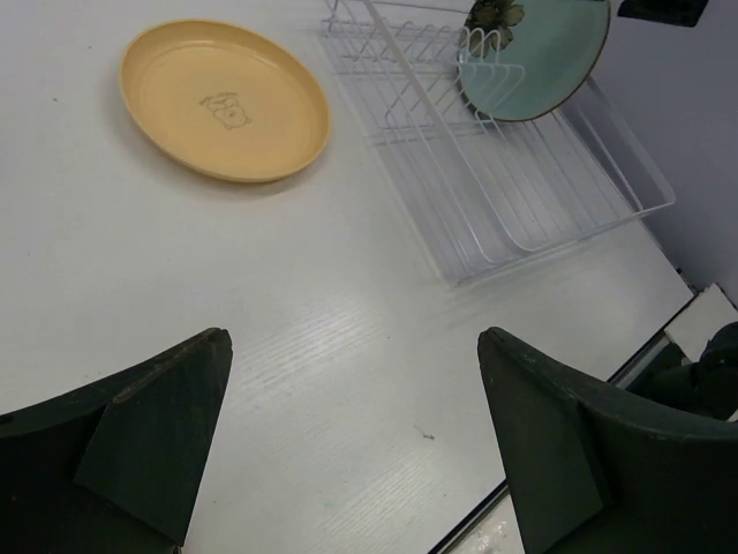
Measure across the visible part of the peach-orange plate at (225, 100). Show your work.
Physical size ~ 19.4 cm
Opposite edges: (131, 42), (315, 157)
Size in pixels = sqrt((315 - 131)**2 + (157 - 42)**2) = 217 px
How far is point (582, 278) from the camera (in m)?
0.58
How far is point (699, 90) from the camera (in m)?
0.64
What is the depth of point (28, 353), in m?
0.30
